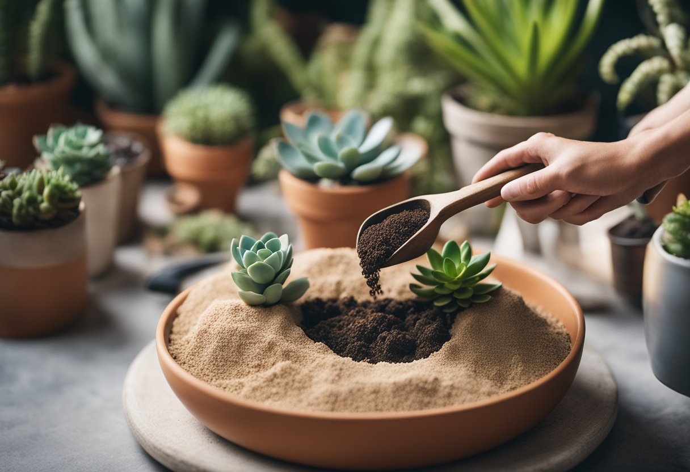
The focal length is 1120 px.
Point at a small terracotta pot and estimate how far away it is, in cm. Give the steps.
Position in the image: (337, 207)
Edges: (296, 213), (408, 195)
Size in pixels = √((408 - 296)² + (213 - 195)²) = 113 px
True size ≈ 11.8 cm
Distance from the camera = focal length × true size / size in pixels = 1120 × 11.8 / 113 = 117.0 cm
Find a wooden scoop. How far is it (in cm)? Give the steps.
Position in the image: (442, 210)
Edges: (358, 242), (539, 163)
Size in pixels = √((539 - 358)² + (242 - 163)²) = 197 px
True size ≈ 16.7 cm
Distance from the camera = focal length × true size / size in pixels = 1120 × 16.7 / 197 = 94.9 cm
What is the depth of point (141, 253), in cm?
130.3
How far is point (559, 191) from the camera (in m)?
0.933
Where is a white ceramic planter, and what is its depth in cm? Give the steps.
Position in the image: (497, 138)
Edges: (454, 165), (593, 99)
Size in pixels = √((593 - 454)² + (165 - 99)²) = 154 px
True size ≈ 17.5 cm
Distance from the camera = focal length × true size / size in pixels = 1120 × 17.5 / 154 = 127.3 cm
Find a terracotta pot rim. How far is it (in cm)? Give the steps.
Position in the image: (369, 417)
Edges: (169, 369), (580, 352)
Size in pixels = √((580 - 169)² + (369 - 352)²) = 411 px
True size ≈ 32.1 cm
Distance from the camera = focal length × true size / size in pixels = 1120 × 32.1 / 411 = 87.5 cm
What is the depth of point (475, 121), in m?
1.261
